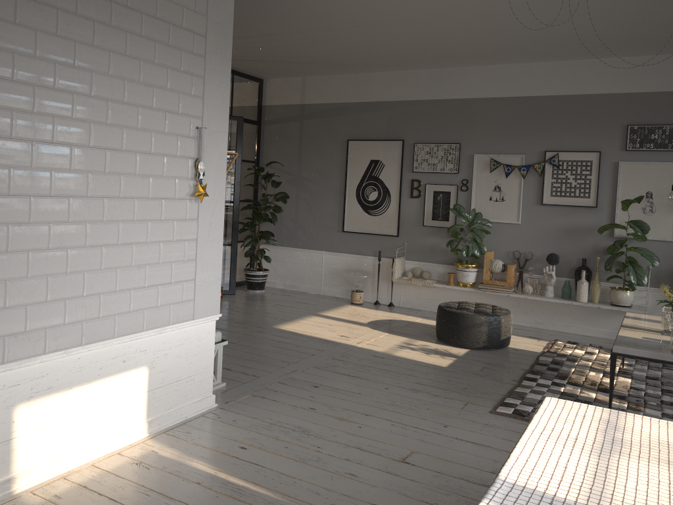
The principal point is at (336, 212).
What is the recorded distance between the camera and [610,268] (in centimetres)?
591

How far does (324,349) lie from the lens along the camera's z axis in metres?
5.19

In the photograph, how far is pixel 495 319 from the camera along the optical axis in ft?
17.8

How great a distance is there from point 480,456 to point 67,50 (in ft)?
9.65

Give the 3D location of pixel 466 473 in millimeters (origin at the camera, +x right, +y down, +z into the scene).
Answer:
(669, 1337, 2980)

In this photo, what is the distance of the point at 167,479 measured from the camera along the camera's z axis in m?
2.76

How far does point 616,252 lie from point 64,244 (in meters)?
5.51

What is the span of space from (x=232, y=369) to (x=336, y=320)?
2.09 meters

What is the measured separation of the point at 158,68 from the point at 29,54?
2.39ft

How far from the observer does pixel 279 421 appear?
3.52 m

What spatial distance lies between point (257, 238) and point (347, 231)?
121 centimetres

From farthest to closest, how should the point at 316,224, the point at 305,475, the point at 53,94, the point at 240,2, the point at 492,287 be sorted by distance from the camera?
1. the point at 316,224
2. the point at 492,287
3. the point at 240,2
4. the point at 305,475
5. the point at 53,94

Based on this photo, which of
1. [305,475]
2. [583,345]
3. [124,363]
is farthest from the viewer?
[583,345]

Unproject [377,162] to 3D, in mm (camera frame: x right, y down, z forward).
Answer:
(534, -658, 7562)

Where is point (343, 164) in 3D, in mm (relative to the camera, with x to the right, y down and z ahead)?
(93, -647, 7840)

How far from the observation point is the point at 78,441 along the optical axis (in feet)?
9.37

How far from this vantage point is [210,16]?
344cm

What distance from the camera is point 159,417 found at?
3.30 metres

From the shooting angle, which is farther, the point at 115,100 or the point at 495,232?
the point at 495,232

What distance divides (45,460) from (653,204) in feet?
19.1

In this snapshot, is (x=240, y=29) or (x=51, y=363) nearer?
(x=51, y=363)

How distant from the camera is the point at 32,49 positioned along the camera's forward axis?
8.21ft

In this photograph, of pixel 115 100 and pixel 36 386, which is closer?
pixel 36 386
